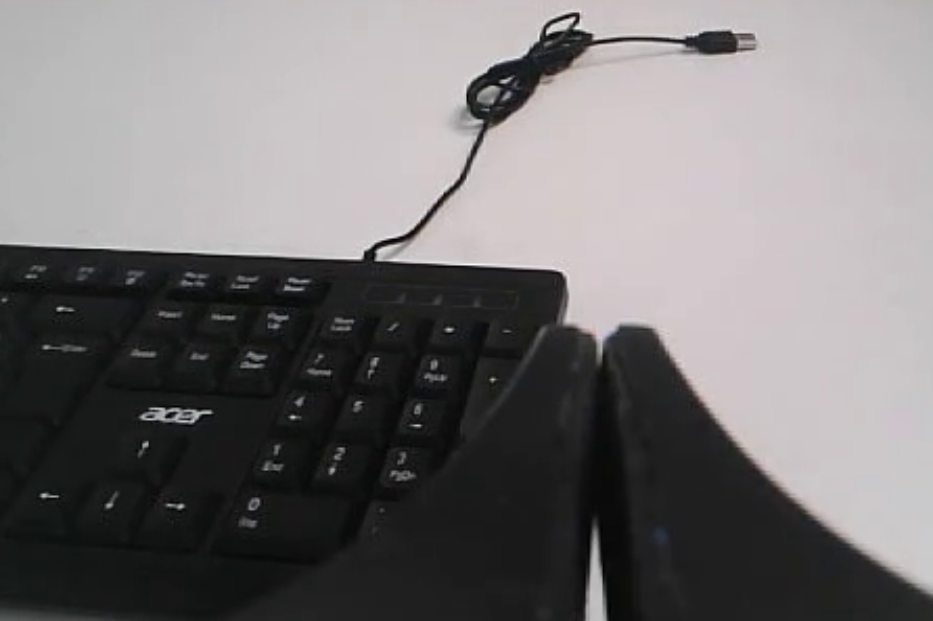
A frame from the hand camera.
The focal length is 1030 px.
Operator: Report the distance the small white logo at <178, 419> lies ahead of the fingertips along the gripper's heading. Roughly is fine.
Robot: About 16 centimeters
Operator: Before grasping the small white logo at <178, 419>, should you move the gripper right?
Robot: No
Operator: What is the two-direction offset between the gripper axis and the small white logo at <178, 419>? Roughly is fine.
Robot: Left by 12 centimeters and down by 10 centimeters
